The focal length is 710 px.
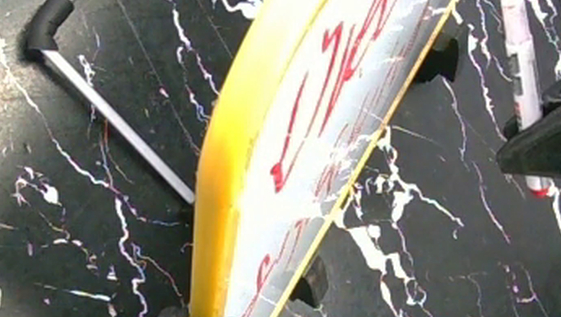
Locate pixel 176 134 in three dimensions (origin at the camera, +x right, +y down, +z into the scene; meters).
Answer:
(-0.047, -0.010, 0.314)

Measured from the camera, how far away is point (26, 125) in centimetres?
27.8

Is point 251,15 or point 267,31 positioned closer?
point 267,31

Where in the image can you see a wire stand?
(145, 153)

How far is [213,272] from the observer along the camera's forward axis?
109mm

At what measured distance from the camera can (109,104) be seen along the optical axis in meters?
0.30

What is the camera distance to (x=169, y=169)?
0.31m

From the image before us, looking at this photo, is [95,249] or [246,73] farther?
[95,249]

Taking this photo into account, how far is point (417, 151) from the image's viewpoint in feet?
1.28

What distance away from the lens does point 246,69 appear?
82 mm

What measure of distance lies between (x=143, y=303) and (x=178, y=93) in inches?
3.72

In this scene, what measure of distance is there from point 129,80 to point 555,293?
0.966 feet

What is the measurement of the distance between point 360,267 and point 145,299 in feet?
0.39

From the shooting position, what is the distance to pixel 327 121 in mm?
151

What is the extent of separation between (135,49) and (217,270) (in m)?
0.22

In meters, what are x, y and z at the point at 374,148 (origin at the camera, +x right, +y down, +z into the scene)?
(0.048, -0.004, 0.376)

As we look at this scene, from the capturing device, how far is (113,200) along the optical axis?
0.29m

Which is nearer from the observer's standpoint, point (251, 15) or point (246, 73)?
point (246, 73)
